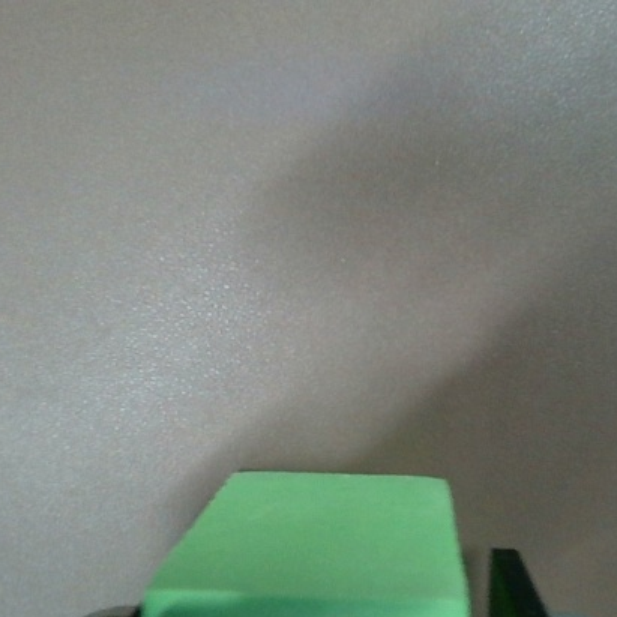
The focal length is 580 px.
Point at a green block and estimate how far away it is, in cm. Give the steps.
Position in the image: (310, 601)
Edges: (144, 596), (467, 596)
Apparent size = 467 - 144 = 323 px
Real size ≈ 5.8 cm
Distance = focal length · real size / apparent size = 580 · 5.8 / 323 = 10.4 cm
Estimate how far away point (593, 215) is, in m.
0.152
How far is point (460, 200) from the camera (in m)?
0.151
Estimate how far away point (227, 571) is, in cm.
11.2
